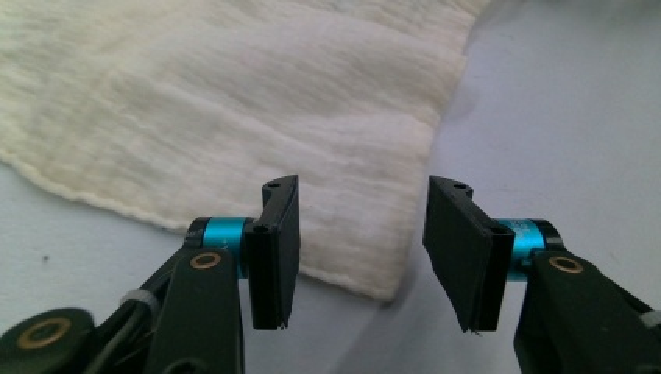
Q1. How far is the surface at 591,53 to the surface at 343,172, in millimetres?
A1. 170 mm

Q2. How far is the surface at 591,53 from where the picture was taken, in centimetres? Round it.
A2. 20 cm

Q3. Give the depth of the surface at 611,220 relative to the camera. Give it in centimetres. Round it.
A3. 16 cm

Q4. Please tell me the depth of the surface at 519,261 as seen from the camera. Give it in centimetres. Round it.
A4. 7 cm

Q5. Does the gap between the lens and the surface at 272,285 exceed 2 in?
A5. yes

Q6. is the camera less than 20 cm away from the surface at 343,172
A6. yes

